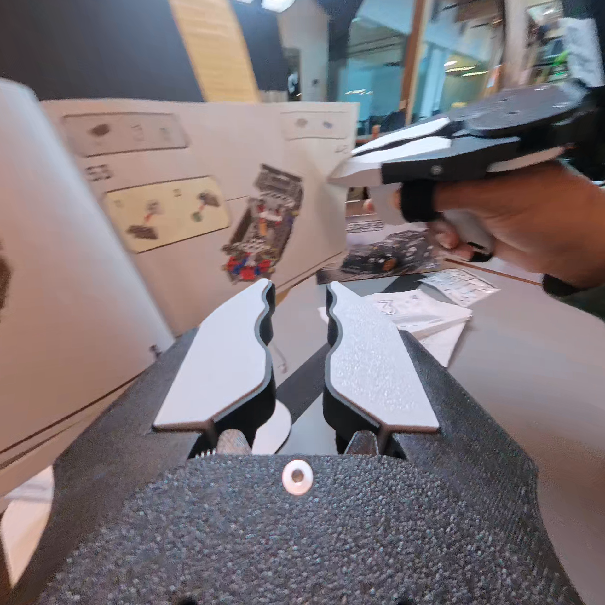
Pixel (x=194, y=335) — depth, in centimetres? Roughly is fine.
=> 9
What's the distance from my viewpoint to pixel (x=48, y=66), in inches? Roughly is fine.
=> 4
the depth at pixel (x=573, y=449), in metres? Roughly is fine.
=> 0.25
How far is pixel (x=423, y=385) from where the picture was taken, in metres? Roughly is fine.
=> 0.07
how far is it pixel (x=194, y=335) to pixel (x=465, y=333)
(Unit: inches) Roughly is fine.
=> 16
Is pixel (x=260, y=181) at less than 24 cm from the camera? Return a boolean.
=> true
